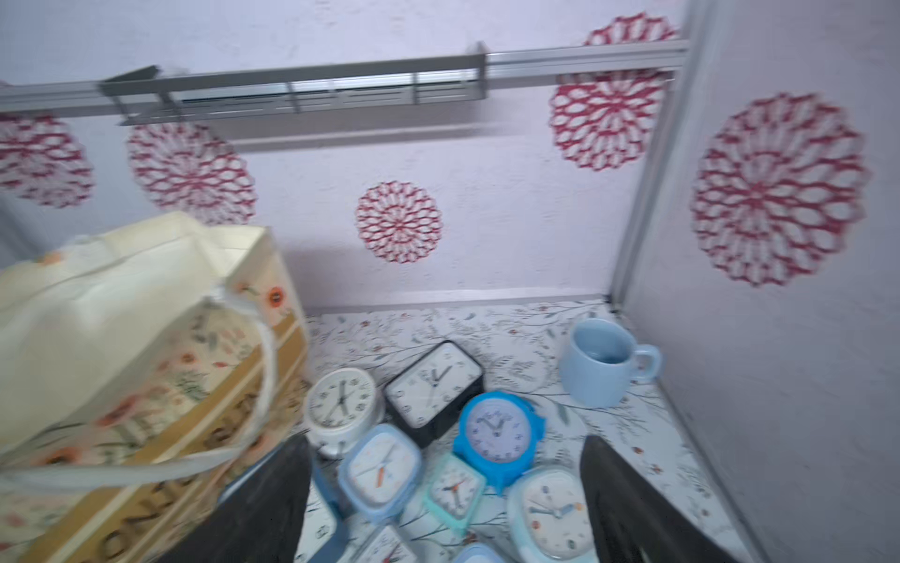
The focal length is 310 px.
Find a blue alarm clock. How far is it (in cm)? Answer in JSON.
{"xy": [501, 427], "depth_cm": 43.0}
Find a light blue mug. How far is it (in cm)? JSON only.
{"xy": [601, 384], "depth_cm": 44.2}
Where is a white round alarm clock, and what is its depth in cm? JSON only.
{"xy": [345, 405], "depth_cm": 44.8}
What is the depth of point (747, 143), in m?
0.390
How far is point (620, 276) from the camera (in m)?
0.653
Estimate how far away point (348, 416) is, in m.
0.437
